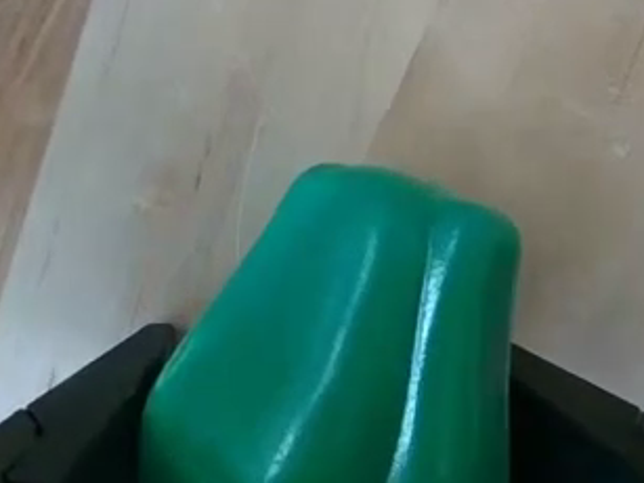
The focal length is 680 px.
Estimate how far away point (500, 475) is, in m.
0.076
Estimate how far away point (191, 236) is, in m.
0.094
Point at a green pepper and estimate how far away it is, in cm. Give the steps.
Pixel: (324, 446)
Edges: (159, 381), (506, 399)
Size in pixels = sqrt((506 - 159)^2 + (399 - 381)^2) = 347 px
Real size ≈ 4.0 cm
Distance = focal length * real size / size in pixels = 680 * 4.0 / 347 = 7.8 cm
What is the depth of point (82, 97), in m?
0.087
